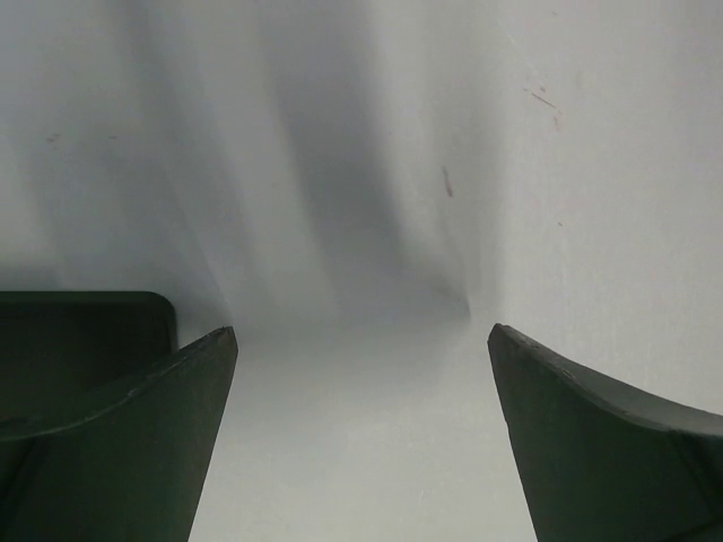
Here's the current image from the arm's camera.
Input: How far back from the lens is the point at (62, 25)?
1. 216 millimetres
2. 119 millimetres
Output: 2
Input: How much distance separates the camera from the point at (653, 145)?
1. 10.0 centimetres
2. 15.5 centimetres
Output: 2
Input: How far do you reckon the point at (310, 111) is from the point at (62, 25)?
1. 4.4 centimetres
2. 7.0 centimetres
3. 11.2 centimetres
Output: 2
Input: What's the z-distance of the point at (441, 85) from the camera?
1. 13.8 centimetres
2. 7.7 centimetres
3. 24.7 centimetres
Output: 1
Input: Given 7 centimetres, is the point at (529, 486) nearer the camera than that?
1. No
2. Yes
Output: 1
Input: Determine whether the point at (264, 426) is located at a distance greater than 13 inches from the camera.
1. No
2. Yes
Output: 1
